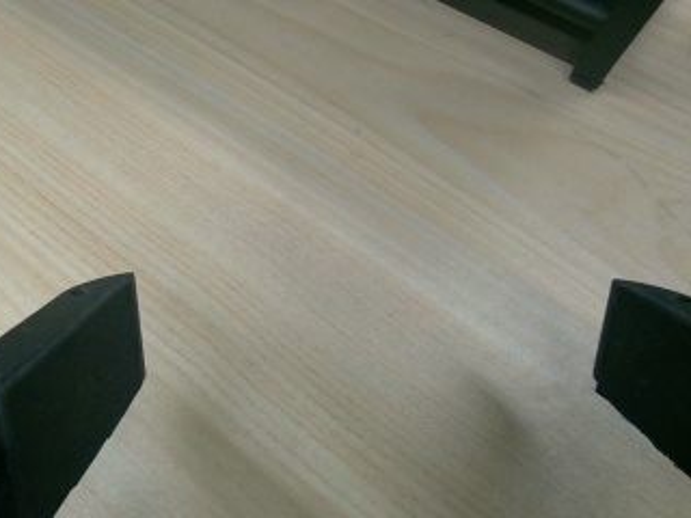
**Question:** Estimate the camera's range to the point at [644, 201]. [mm]
**Answer:** 208 mm.

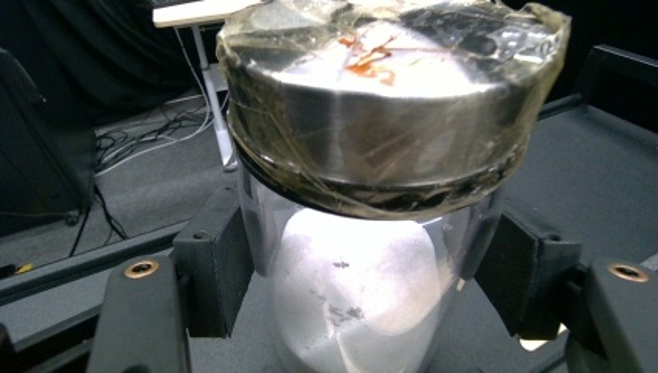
**Question:** Estimate the camera's range to the point at [211, 190]. [mm]
**Answer:** 1502 mm.

